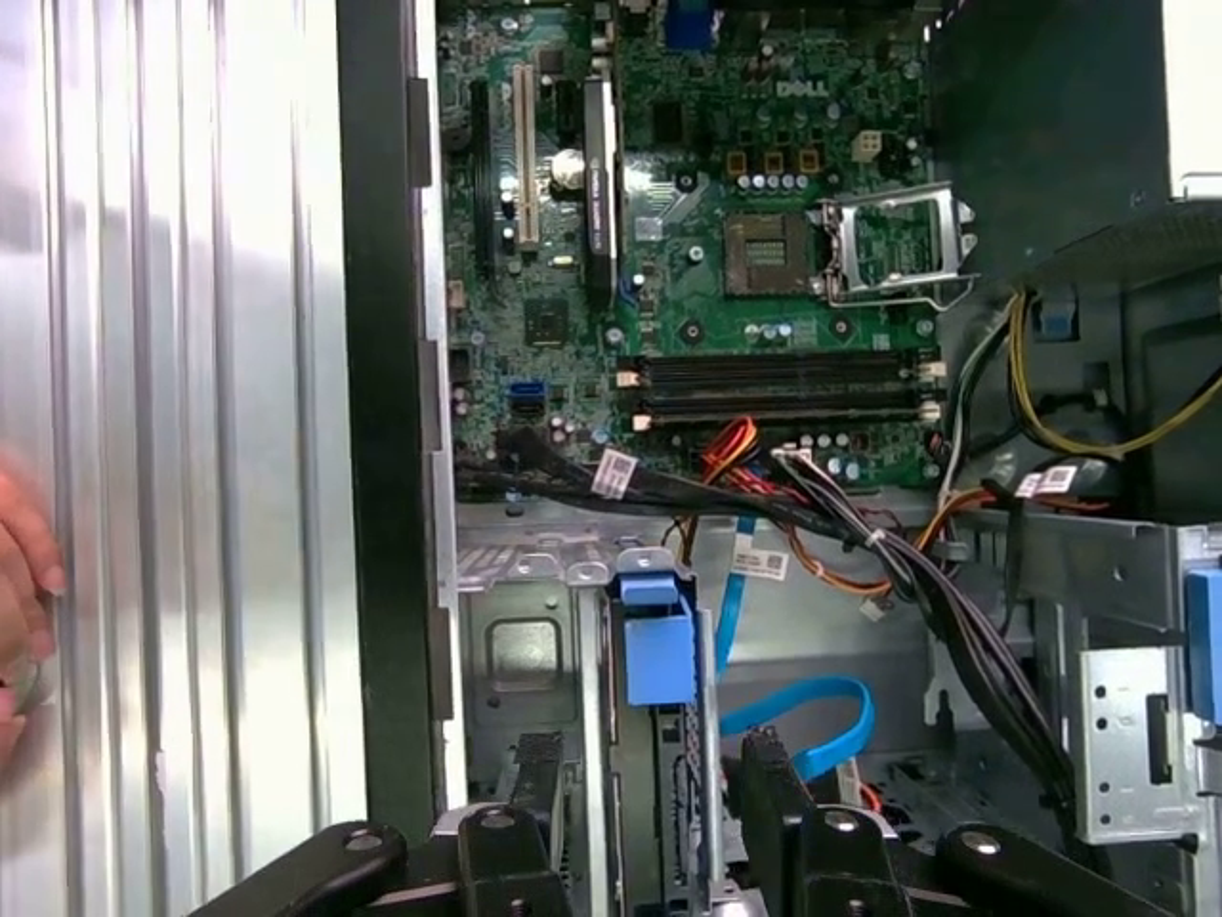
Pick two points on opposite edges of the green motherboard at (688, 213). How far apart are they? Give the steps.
True span ≈ 20.6 cm
Edge pixels: (686, 49), (692, 464)
Span in the image = √((692 - 686)² + (464 - 49)²) = 415 px
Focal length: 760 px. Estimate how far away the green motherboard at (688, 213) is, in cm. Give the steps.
Depth = focal length · true span / span in the image = 760 · 20.6 / 415 = 37.7 cm
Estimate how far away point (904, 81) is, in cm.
38.1
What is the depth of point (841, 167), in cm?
37.8
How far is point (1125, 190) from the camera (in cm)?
26.3
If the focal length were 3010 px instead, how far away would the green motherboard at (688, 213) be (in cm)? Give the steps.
Depth = focal length · true span / span in the image = 3010 · 20.6 / 415 = 149.4 cm
